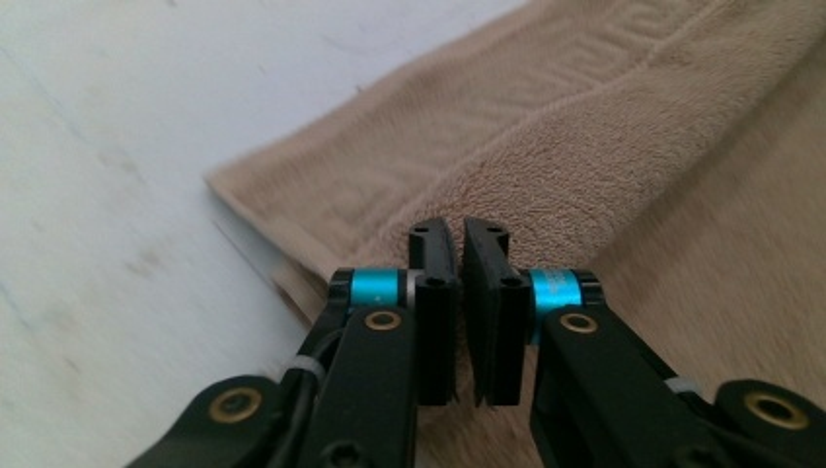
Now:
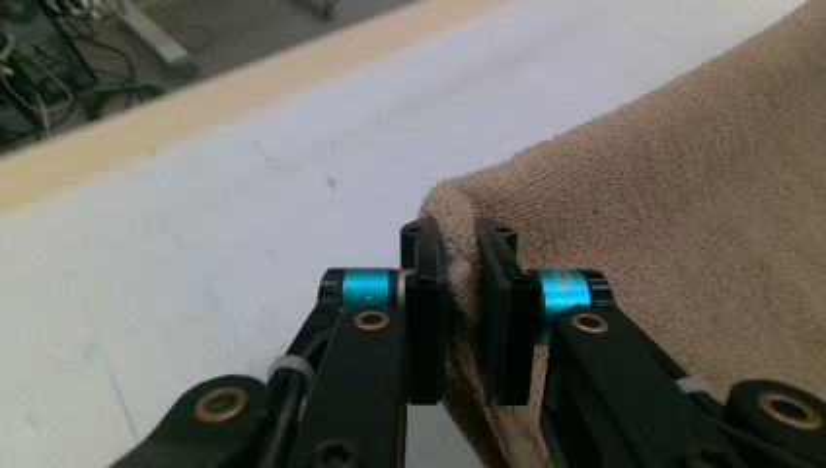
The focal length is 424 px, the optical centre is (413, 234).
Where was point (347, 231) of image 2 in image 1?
[183, 32]
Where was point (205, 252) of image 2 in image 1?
[34, 58]
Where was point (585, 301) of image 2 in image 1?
on the gripper
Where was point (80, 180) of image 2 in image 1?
out of view
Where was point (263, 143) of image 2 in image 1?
out of view
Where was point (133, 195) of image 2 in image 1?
out of view
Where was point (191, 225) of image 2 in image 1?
[20, 41]
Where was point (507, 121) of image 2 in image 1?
out of view
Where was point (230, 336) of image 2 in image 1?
[54, 112]
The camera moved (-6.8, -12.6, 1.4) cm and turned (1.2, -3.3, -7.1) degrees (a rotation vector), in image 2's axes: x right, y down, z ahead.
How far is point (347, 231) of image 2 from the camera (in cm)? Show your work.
Same point in image 1: (183, 32)
Lens distortion: small
Corrected for the turn = (183, 32) rotated by (-1.2, 3.3, 7.1) degrees = (241, 24)
Shift in y = 24 − 231 = -207 px
Pixels from centre = 24 − 234 = -210 px
Depth = (focal length × move down − pixels from centre × move ahead) / shift = (424 × (-12.6) − (-210) × 1.4) / (-207) = (-5342.4 − (-294)) / (-207) = -5048.4 / (-207) = 24.4 cm
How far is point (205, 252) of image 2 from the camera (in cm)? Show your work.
Same point in image 1: (34, 58)
Lens distortion: small
Corrected for the turn = (34, 58) rotated by (-1.2, 3.3, 7.1) degrees = (101, 35)
Shift in y = 35 − 252 = -217 px
Pixels from centre = 35 − 234 = -199 px
Depth = (focal length × move down − pixels from centre × move ahead) / shift = (424 × (-12.6) − (-199) × 1.4) / (-217) = (-5342.4 − (-278.6)) / (-217) = -5063.8 / (-217) = 23.3 cm
